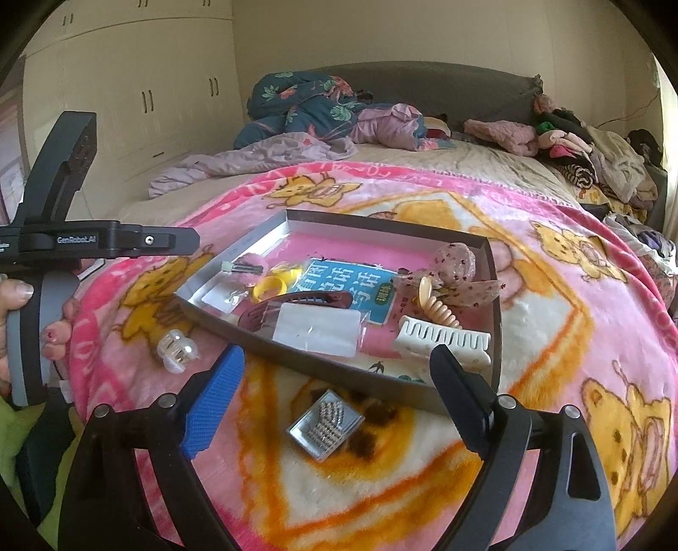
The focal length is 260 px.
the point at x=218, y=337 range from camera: 240 mm
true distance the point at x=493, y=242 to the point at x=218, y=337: 400 mm
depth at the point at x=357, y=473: 141 mm
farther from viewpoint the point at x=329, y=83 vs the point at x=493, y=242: the point at x=329, y=83
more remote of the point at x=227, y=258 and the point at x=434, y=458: the point at x=227, y=258
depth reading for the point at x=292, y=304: 226 mm
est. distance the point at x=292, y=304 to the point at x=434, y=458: 171 mm
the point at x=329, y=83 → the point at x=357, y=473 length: 1594 mm
